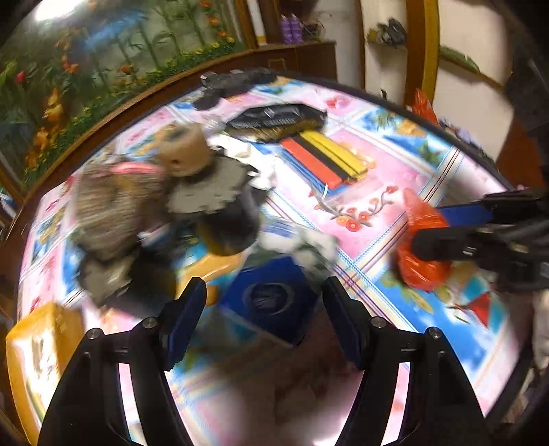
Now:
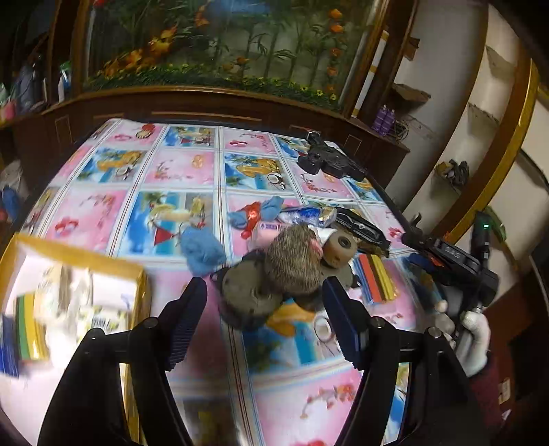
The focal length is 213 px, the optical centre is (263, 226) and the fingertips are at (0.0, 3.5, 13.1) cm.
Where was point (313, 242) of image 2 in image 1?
[120, 167]
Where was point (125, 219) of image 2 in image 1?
[61, 269]
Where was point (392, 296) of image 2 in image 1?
[362, 168]
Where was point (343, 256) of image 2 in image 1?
[176, 152]
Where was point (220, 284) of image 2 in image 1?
[82, 280]
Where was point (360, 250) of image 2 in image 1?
[281, 138]
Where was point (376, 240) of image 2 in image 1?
[297, 116]
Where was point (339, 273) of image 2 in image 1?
[219, 177]
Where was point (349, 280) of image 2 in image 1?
[239, 176]
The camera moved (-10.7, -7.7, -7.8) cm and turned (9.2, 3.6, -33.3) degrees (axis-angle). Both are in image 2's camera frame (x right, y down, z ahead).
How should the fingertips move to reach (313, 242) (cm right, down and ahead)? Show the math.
Same point in image 1: (120, 167)
Lens distortion: too large to triangulate
Estimated depth ~ 18.4 cm
Right of the camera = (x - centre x) * depth / focal length = (313 - 263) * 18.4 / 213 = 4.3 cm
Down from the camera = (y - centre y) * depth / focal length = (242 - 226) * 18.4 / 213 = 1.4 cm
Offset = (right, down, depth) - fingertips = (4.3, 1.4, 18.4) - (0.0, 3.5, 13.1) = (4.3, -2.1, 5.3) cm
Would closing now pinch that exact spot? no
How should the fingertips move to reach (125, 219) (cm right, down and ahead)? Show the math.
Same point in image 1: (61, 269)
Lens distortion: too large to triangulate
Estimated depth ~ 26.0 cm
Right of the camera ~ -20.0 cm
Down from the camera ~ -0.9 cm
Offset = (right, down, depth) - fingertips = (-20.0, -0.9, 26.0) - (0.0, 3.5, 13.1) = (-20.0, -4.4, 12.9) cm
Would closing now pinch that exact spot? no
